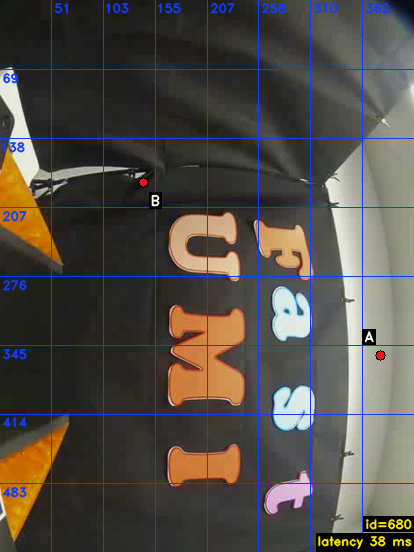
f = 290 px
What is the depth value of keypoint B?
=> 1.36m
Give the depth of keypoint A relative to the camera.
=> 1.71m
